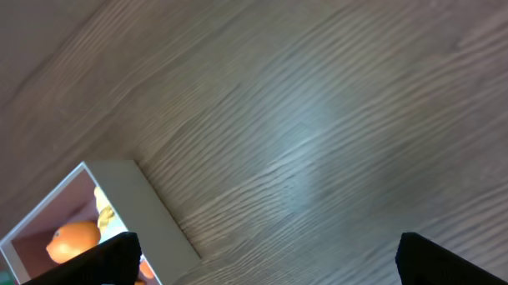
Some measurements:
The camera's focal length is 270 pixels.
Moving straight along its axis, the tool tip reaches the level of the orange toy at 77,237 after twenty-three centimetres.
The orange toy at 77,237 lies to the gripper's left.
